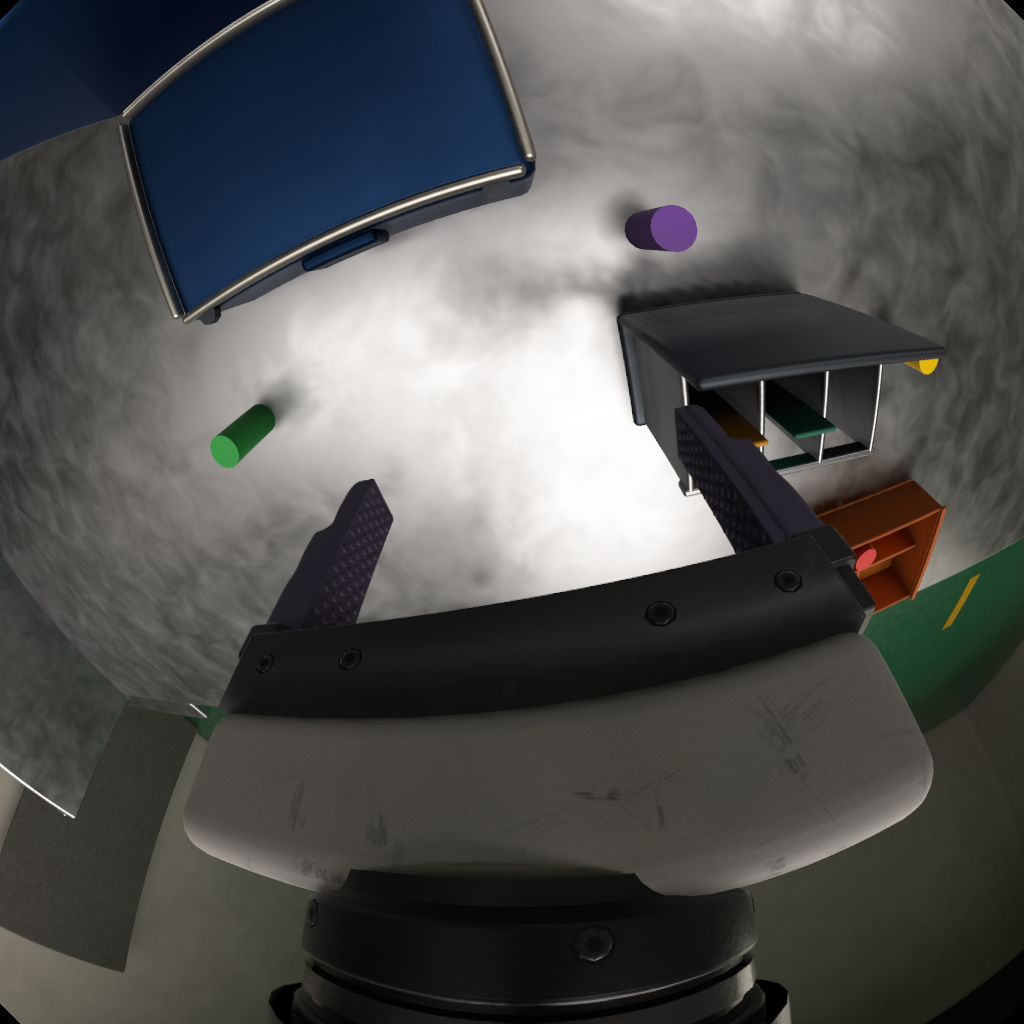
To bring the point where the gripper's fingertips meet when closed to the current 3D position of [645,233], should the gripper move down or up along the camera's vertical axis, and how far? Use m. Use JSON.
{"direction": "up", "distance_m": 0.125}

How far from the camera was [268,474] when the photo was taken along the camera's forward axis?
12.37 inches

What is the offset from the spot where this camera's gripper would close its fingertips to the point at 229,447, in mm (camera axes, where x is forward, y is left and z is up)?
(87, 191, 26)

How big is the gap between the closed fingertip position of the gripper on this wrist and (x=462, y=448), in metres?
0.158

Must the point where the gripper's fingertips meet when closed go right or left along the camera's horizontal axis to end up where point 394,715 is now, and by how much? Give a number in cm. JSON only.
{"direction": "left", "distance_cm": 2.2}

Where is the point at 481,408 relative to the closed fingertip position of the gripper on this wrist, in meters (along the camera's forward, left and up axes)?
(0.133, 0.025, 0.054)

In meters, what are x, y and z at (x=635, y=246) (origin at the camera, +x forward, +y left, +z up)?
(0.216, -0.074, 0.160)

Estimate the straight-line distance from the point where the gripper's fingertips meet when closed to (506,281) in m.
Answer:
0.149

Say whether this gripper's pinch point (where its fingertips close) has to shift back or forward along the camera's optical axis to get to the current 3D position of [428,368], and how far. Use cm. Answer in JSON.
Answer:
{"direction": "forward", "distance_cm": 11.6}

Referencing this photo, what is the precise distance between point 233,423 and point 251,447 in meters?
0.022

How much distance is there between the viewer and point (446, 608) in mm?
400

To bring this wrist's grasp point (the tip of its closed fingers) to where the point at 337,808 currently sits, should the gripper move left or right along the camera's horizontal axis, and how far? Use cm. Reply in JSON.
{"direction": "left", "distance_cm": 2.7}

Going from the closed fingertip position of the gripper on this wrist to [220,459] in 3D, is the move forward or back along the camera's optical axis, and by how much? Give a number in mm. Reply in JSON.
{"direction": "forward", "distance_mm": 92}

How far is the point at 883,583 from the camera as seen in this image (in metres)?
0.358

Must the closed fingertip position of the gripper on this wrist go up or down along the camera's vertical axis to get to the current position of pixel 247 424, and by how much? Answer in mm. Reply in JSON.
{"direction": "up", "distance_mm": 44}

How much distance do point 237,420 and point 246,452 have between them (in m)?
0.026

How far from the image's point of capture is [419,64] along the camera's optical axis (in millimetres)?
108

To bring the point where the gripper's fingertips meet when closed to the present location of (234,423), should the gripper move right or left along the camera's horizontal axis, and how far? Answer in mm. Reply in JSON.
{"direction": "left", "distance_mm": 196}

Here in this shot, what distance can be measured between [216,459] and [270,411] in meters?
0.058

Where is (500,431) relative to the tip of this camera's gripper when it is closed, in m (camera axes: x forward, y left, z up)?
(0.143, 0.012, 0.039)
